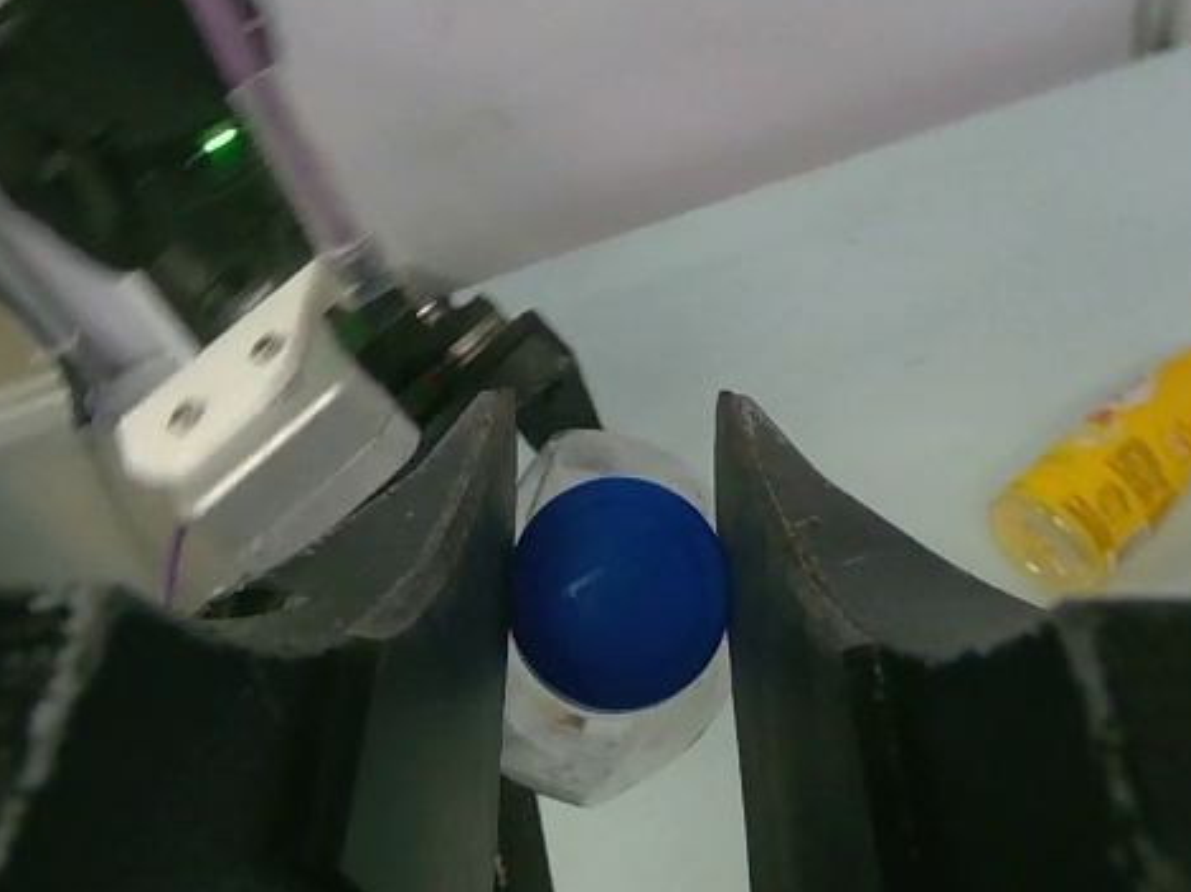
Query: Could you tell me the width of the blue cap at (615, 565) (cm)?
Result: 2.7 cm
Query: Compare the depth of the blue cap at (615, 565) and the yellow bottle at (1095, 494); which is closer to the camera?
Result: the blue cap
